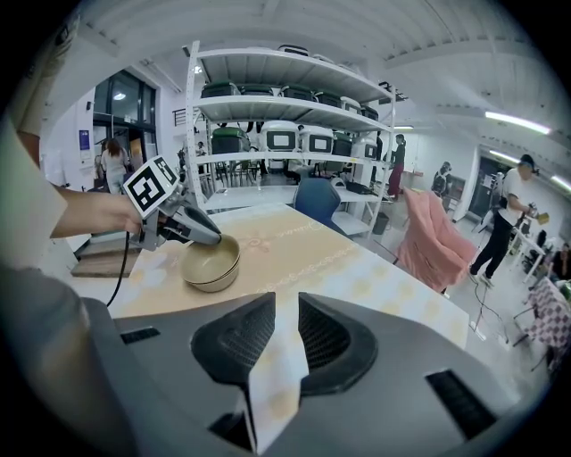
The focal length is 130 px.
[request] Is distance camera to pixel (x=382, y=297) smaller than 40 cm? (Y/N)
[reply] Y.
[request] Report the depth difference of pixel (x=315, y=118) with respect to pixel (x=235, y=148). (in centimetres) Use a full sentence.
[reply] The distance from the camera to pixel (x=315, y=118) exceeds that to pixel (x=235, y=148) by 18.2 cm.
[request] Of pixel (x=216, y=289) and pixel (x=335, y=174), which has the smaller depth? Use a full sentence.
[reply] Comparing pixel (x=216, y=289) and pixel (x=335, y=174), the smaller distance from the camera belongs to pixel (x=216, y=289).
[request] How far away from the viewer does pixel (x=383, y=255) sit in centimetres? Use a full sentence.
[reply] Seen from the camera, pixel (x=383, y=255) lies at a depth of 149.3 cm.
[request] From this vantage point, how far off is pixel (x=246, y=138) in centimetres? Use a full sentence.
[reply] In this image, the depth of pixel (x=246, y=138) is roughly 105.7 cm.
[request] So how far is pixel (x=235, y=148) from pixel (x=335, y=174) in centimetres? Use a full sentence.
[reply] Pixel (x=335, y=174) lies at a distance from pixel (x=235, y=148) of about 179.9 cm.
